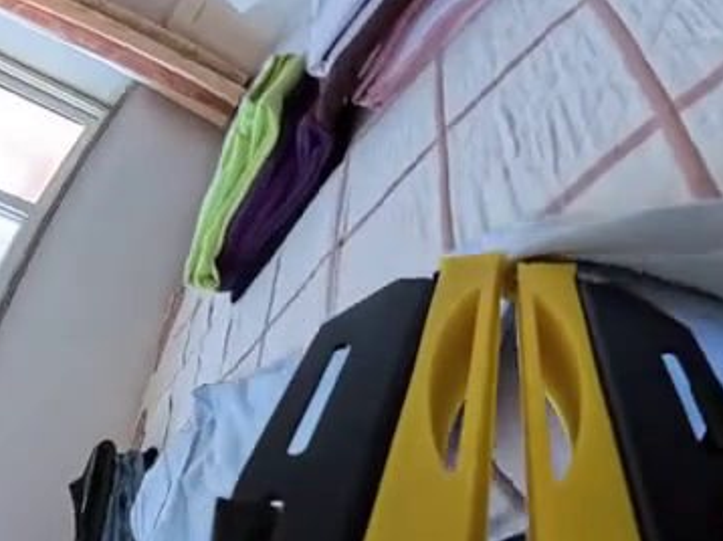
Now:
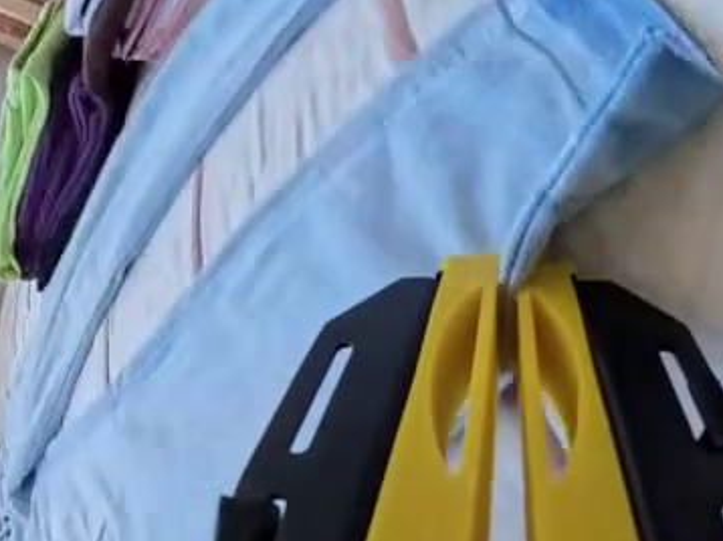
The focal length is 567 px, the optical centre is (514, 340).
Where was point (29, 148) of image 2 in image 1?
[252, 171]
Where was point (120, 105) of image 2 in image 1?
[341, 143]
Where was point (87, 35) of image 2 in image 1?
[326, 77]
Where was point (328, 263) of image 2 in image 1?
[588, 204]
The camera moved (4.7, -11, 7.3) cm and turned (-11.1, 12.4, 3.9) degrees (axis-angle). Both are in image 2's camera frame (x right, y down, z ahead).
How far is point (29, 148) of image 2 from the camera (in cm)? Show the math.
In image 1: (252, 171)
Lens distortion: too large to triangulate
Depth by eye: about 52.6 cm
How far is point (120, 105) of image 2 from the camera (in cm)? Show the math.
In image 1: (341, 143)
Lens distortion: too large to triangulate
Depth by eye: about 53.8 cm
